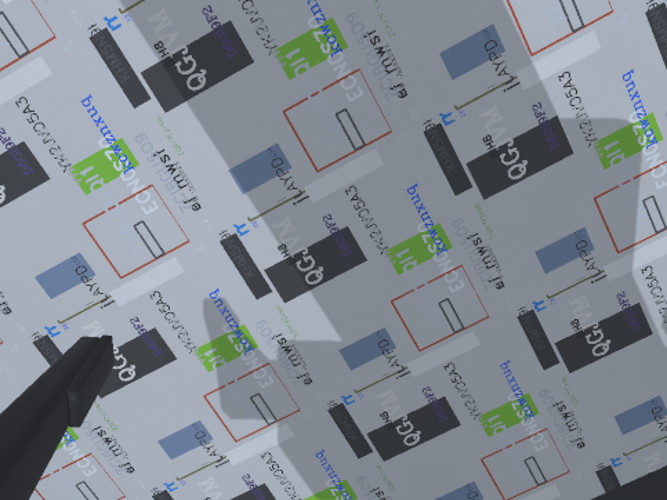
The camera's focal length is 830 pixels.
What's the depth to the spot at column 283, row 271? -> The spot at column 283, row 271 sits about 19.1cm away.
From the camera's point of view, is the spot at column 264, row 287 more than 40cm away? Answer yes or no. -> no
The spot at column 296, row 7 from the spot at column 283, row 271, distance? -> Straight line: 5.9cm.
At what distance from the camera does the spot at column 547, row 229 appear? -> It's about 19.2cm away.
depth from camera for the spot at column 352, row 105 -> 17.8cm.
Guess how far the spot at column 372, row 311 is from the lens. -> Estimated at 19.7cm.
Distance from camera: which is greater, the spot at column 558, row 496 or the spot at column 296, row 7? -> I think the spot at column 558, row 496.
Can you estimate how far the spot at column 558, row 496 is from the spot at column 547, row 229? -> Estimated: 7.6cm.
